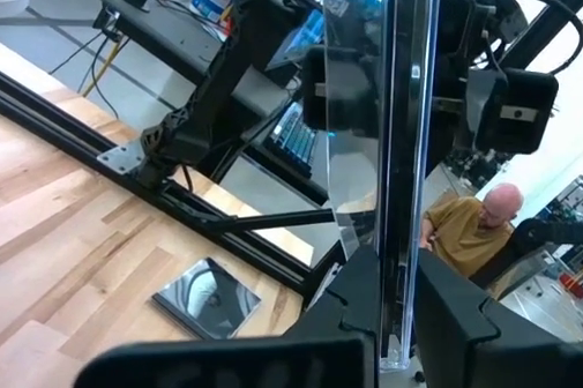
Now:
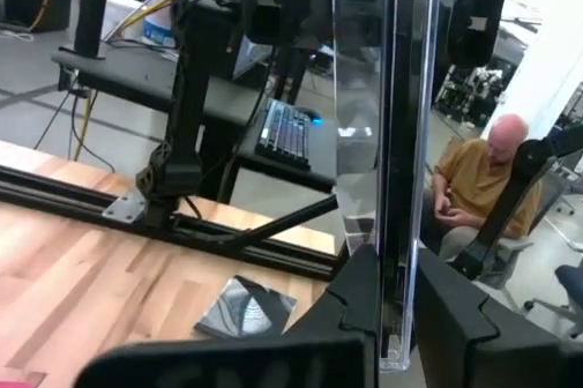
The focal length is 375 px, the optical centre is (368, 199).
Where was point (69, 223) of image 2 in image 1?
[60, 155]
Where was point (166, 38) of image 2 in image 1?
[212, 13]
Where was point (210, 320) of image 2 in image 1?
[168, 293]
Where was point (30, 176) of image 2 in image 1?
[37, 97]
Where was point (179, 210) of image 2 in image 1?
[173, 177]
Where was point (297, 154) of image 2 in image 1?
[302, 158]
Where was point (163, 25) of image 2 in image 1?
[212, 0]
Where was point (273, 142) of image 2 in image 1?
[282, 140]
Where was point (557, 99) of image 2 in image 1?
[554, 184]
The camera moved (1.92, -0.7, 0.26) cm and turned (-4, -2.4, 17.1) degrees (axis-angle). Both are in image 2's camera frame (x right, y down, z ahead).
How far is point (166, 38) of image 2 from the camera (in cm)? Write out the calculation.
In image 1: (212, 13)
Lens distortion: small
With the camera's turn undone = (212, 13) rotated by (4, 2.4, -17.1) degrees = (173, 37)
Parallax in x = 173 - 166 = 7 px, too small to triangulate
Depth by eye ≈ 116.7 cm
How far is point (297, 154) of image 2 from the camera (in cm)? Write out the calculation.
In image 1: (302, 158)
Lens distortion: small
With the camera's turn undone = (302, 158) rotated by (4, 2.4, -17.1) degrees = (304, 151)
Parallax in x = 304 - 297 = 7 px, too small to triangulate
Depth by eye ≈ 102.6 cm
